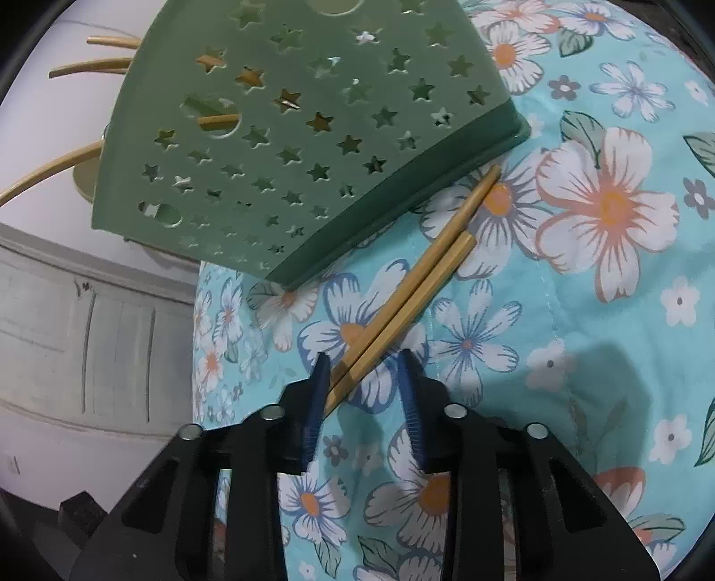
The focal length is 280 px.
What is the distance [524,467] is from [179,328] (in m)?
1.665

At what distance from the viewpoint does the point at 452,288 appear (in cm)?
9.9

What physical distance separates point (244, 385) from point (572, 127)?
250 mm

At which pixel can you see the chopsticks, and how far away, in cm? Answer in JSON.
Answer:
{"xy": [402, 295], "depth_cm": 10.6}

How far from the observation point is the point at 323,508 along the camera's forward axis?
112mm

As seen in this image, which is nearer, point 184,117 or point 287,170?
point 184,117

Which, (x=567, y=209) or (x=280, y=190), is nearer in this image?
(x=567, y=209)

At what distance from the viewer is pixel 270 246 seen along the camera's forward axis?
134mm

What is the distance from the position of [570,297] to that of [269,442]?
9.9 cm

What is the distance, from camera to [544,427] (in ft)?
0.206

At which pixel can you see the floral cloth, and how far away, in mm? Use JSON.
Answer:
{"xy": [581, 335], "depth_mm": 64}

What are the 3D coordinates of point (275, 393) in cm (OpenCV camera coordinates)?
(-5.5, 6.2, 15.7)

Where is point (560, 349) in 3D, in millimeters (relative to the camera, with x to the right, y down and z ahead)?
(60, 17, 68)

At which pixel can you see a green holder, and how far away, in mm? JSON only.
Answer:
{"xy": [286, 147], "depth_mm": 85}

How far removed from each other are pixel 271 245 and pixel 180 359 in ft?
5.071

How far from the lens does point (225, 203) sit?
100mm

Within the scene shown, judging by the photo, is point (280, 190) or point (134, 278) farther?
point (134, 278)

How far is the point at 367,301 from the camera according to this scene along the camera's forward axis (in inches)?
4.88

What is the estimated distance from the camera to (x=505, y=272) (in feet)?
0.284

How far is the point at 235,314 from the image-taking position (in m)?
0.219
